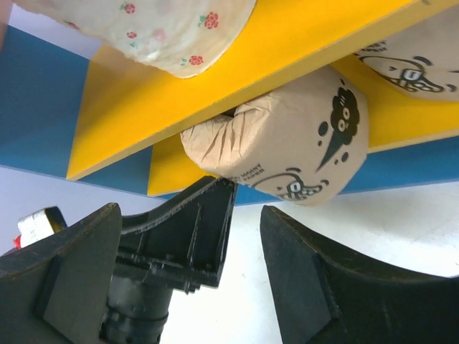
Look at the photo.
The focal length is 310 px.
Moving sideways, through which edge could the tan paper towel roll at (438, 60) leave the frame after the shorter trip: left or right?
Right
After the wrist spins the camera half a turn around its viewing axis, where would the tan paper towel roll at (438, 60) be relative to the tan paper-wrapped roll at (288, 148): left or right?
Left
